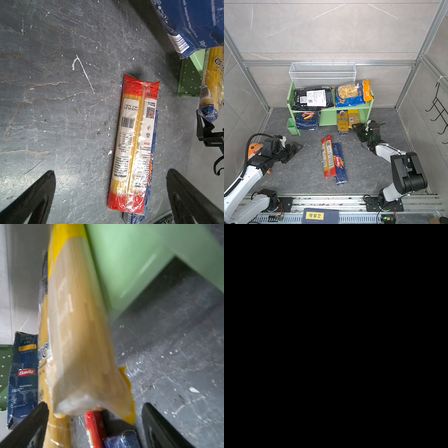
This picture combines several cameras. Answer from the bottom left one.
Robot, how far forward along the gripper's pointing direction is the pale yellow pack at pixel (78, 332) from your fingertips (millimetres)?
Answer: 6 millimetres.
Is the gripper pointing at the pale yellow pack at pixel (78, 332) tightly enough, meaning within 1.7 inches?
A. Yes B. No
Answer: B
